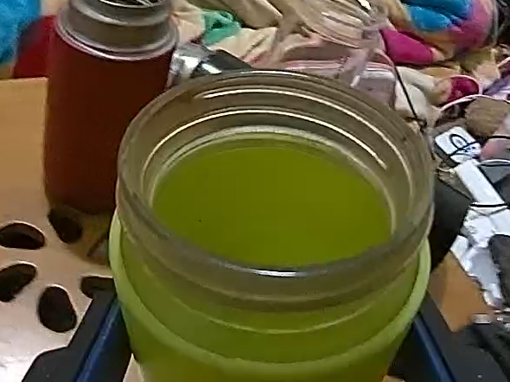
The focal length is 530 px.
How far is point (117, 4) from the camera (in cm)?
20.8
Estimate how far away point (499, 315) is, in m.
0.53
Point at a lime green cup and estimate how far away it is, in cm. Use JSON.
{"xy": [271, 197], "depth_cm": 11.2}
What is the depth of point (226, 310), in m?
0.08
